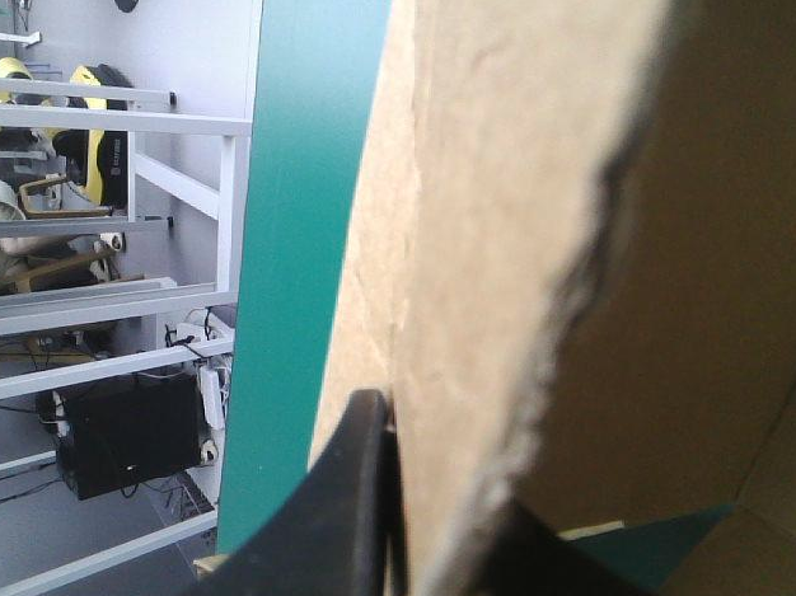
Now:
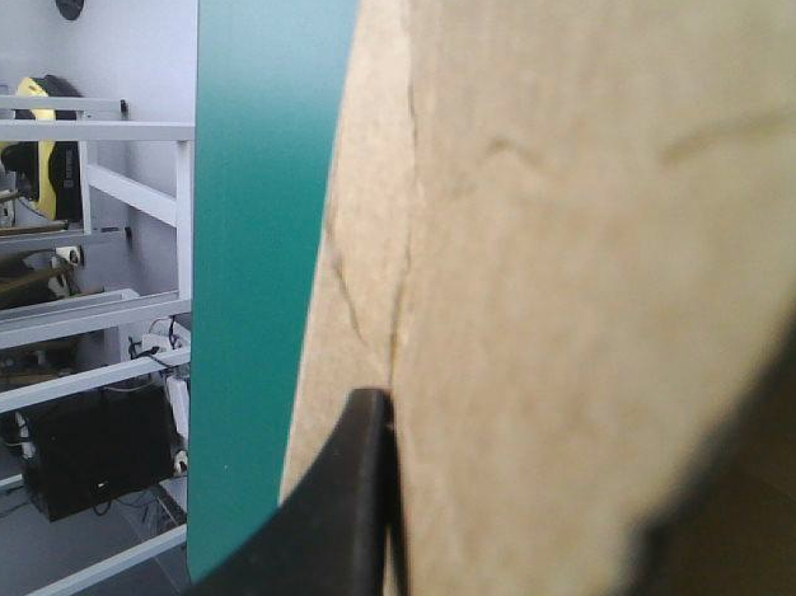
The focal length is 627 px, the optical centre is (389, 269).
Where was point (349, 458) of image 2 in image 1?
on the gripper
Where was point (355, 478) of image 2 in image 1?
on the gripper
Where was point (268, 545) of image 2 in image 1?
on the gripper
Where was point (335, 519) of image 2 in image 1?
on the gripper
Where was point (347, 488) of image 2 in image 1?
on the gripper
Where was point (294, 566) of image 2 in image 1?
on the gripper
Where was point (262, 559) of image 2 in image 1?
on the gripper
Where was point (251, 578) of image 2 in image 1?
on the gripper
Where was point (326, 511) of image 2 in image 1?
on the gripper
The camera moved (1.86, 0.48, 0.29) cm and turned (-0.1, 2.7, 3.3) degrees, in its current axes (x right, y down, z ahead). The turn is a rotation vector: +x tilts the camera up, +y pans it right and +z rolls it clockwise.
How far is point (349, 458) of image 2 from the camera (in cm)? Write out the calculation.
In image 1: it moves with the camera, so can't triangulate
Depth: about 9.0 cm
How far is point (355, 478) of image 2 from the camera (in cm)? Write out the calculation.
In image 1: it moves with the camera, so can't triangulate
Depth: about 8.4 cm
